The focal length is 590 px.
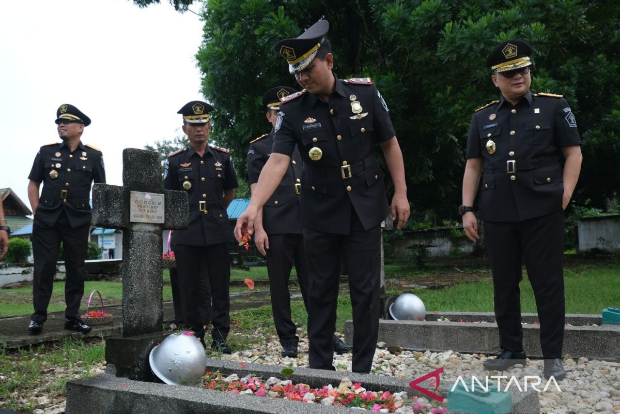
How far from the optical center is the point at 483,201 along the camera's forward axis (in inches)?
164

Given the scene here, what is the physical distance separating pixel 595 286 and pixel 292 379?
7.21m

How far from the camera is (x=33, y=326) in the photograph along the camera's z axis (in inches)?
224

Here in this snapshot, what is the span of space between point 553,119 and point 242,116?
863 cm

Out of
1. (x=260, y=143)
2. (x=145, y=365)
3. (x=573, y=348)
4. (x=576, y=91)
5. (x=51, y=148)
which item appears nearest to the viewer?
(x=145, y=365)

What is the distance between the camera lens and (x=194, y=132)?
539cm

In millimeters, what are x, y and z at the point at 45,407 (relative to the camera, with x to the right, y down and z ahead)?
(-1561, 1180, 3477)

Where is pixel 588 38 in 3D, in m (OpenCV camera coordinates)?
(5.94, -3.58, 12.57)

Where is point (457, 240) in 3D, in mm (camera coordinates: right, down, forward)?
(6093, 1398, 24359)

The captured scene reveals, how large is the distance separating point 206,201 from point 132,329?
1.84 m

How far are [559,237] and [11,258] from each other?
23.2 meters

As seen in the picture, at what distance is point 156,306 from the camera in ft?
12.6

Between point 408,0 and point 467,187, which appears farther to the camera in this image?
point 408,0

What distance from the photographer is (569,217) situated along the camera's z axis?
27031mm

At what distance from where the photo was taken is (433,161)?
1339 cm

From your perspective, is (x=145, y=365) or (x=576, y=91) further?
(x=576, y=91)

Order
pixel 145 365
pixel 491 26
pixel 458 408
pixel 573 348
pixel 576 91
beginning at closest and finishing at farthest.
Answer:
pixel 458 408 → pixel 145 365 → pixel 573 348 → pixel 491 26 → pixel 576 91

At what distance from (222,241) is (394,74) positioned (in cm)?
683

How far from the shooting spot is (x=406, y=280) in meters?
12.6

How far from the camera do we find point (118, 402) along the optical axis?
10.1ft

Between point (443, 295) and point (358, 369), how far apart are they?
545 cm

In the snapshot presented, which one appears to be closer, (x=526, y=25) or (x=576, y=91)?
(x=526, y=25)

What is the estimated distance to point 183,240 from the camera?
202 inches
